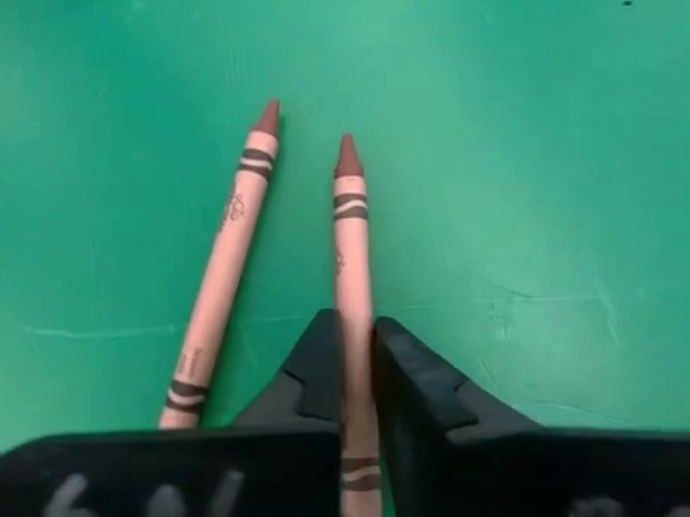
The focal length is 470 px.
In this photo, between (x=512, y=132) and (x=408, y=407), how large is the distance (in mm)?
79

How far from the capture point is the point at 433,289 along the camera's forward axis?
0.359ft

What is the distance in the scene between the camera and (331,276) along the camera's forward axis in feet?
0.375

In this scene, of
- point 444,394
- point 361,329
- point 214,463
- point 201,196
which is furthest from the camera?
point 201,196

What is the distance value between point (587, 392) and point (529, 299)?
0.075ft

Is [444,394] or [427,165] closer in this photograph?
[444,394]

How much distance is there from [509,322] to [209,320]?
6.9 cm

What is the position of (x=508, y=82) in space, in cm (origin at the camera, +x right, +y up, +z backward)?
(4.2, 4.5, -12.2)

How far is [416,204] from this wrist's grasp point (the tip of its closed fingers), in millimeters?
35

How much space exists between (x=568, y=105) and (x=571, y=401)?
0.072 meters

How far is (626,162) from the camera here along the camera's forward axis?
11.4 cm

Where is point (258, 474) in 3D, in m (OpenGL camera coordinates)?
(-0.007, -0.016, -0.035)

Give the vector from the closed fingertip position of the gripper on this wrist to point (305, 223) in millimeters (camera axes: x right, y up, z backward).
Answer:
(-15, 28, -9)

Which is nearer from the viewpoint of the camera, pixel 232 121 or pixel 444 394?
pixel 444 394

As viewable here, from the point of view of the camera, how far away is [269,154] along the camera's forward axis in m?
0.116

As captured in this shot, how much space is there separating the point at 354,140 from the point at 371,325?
5.0 cm

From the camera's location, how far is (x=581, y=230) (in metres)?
0.110

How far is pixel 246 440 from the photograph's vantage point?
3.6cm

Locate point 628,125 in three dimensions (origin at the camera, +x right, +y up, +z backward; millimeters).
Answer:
(69, 32, -116)

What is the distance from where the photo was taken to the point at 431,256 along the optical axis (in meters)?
0.111

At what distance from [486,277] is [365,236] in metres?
0.029

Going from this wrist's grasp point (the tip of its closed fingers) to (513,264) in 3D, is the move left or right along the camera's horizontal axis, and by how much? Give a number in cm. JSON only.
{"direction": "right", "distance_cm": 3.4}

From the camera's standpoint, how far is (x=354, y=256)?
0.107m

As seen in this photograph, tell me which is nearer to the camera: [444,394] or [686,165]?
[444,394]

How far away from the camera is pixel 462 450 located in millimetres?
51

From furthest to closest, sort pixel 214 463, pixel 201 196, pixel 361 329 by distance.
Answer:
pixel 201 196
pixel 361 329
pixel 214 463
